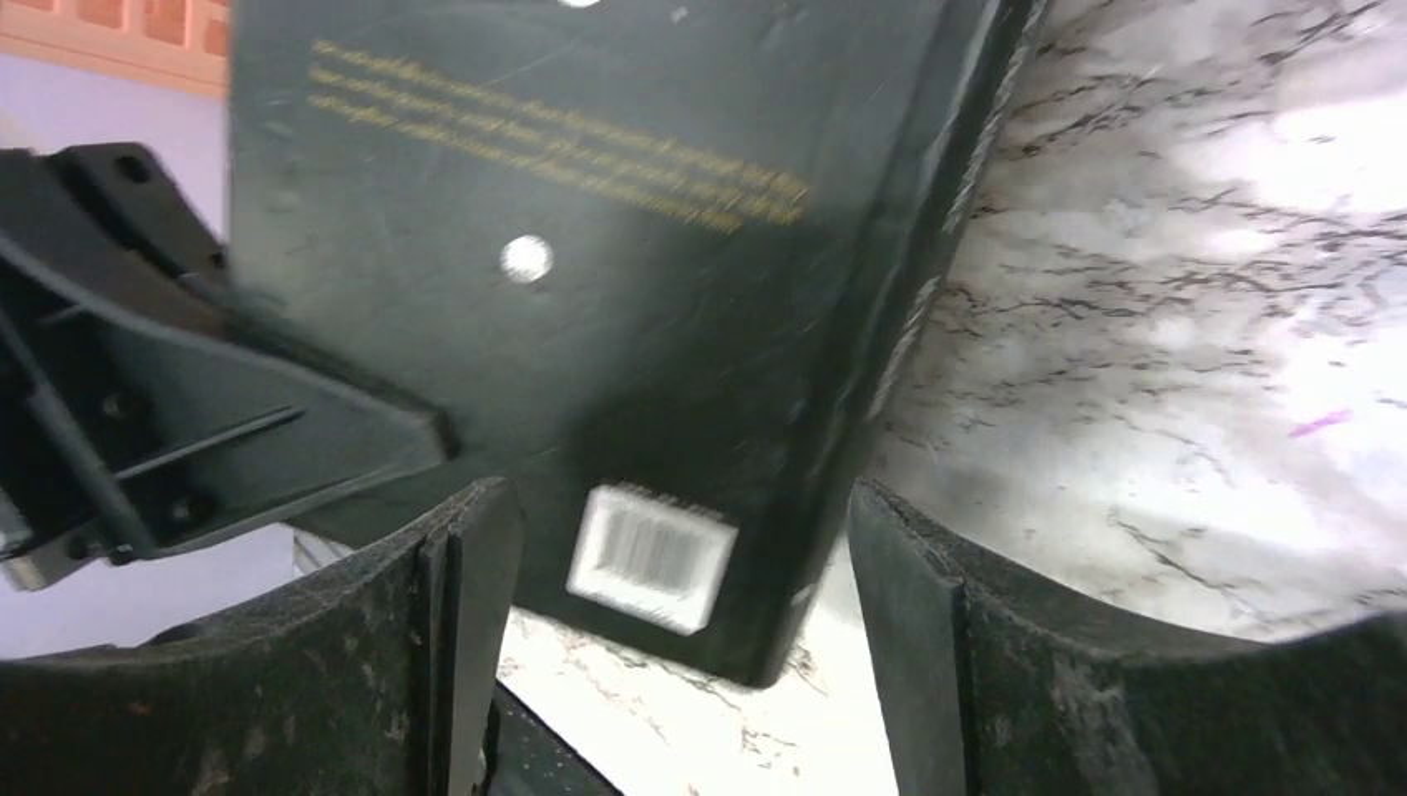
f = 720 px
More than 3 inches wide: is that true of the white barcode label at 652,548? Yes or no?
No.

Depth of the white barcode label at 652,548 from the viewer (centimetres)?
Roughly 17.5 centimetres.

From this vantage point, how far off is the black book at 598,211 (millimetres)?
Roughly 149 millimetres.

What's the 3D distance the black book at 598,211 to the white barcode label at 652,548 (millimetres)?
Roughly 80 millimetres.

